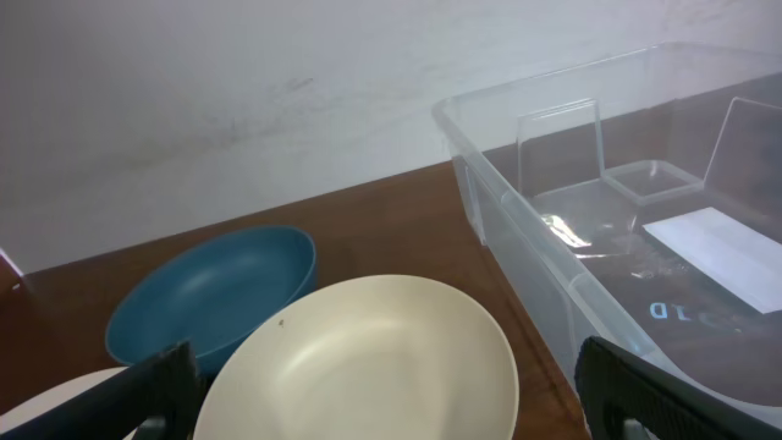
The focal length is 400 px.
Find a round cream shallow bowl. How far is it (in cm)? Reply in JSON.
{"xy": [379, 362], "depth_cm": 31.3}
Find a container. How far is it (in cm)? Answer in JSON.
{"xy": [617, 150], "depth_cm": 46.7}
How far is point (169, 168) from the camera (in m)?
0.57
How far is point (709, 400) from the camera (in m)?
0.06
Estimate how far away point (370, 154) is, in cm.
60.5
